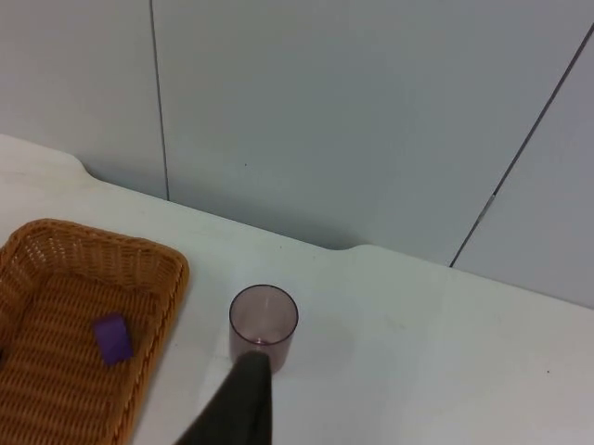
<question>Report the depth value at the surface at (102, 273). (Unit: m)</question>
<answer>Roughly 0.666 m.</answer>
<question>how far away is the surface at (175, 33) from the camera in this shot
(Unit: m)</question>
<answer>Approximately 0.596 m.</answer>
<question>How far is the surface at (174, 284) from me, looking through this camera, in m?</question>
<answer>That's 0.620 m.</answer>
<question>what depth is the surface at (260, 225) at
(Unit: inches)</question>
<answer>It's about 31.8 in away.</answer>
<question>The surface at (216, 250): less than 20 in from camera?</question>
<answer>no</answer>
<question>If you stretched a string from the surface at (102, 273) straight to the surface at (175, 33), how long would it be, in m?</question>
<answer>My estimate is 0.283 m.</answer>
